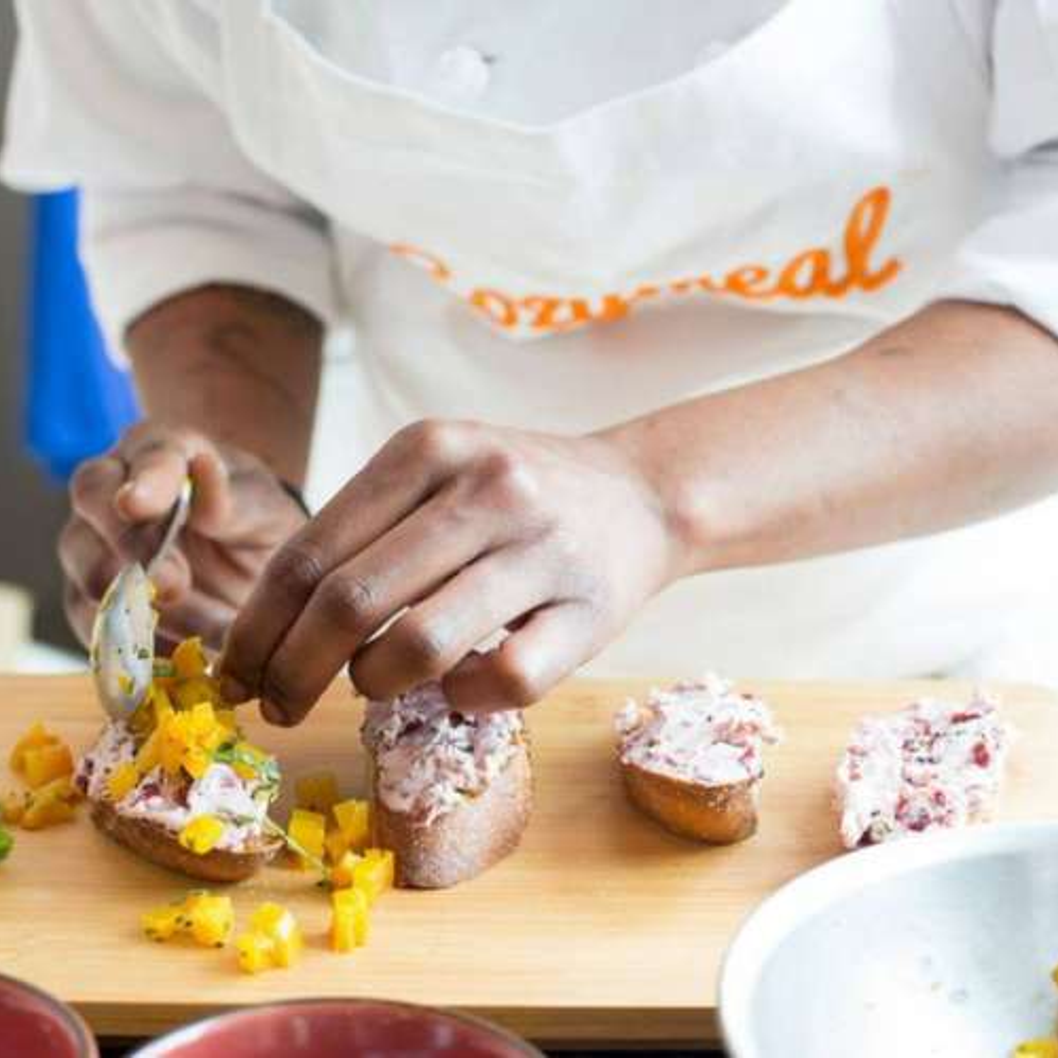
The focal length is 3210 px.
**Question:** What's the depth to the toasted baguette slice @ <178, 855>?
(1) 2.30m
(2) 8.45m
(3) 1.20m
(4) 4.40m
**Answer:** 3

